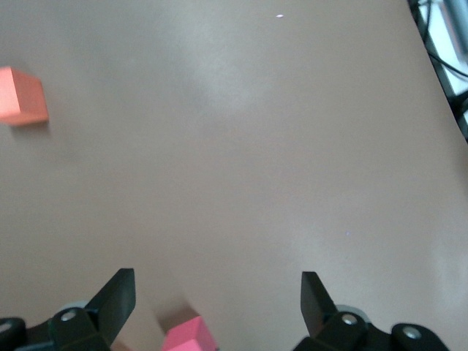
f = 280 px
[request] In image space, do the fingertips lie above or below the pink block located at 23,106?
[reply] below
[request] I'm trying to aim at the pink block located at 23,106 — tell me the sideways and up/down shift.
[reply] 0.297 metres left, 0.145 metres up
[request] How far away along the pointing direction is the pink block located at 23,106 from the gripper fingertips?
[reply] 0.254 metres
